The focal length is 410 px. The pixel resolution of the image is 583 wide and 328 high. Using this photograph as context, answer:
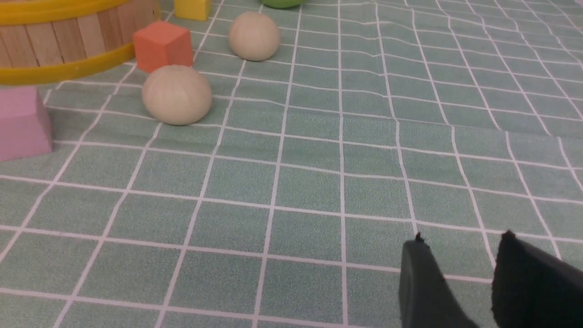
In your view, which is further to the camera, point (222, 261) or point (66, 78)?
point (66, 78)

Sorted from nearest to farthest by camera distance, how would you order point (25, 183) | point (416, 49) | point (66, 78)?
point (25, 183), point (66, 78), point (416, 49)

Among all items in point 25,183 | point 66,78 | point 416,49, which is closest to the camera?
point 25,183

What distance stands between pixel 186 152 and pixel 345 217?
0.130 m

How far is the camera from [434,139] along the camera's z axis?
0.348 meters

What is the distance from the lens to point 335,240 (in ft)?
0.872

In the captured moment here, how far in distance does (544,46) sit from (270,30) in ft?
1.075

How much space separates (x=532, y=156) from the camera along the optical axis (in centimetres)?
33.9

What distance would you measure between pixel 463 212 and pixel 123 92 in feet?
0.965

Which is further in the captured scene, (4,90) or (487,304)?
(4,90)

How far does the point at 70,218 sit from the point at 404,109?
11.09 inches

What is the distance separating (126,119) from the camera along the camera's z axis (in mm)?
336

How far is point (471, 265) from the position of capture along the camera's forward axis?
0.259 m

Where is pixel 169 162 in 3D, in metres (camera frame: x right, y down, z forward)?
(-0.097, -0.006, 0.305)

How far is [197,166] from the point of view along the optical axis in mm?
304

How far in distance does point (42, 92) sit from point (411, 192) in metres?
0.317

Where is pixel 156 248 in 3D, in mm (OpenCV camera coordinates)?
(-87, 47, 252)

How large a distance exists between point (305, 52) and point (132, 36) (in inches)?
6.82

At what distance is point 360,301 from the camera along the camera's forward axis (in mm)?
236

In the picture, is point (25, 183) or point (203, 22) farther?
point (203, 22)

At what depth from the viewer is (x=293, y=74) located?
0.411 meters

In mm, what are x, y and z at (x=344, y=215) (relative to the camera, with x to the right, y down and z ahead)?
(30, 30, 281)

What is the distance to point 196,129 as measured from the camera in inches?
13.18
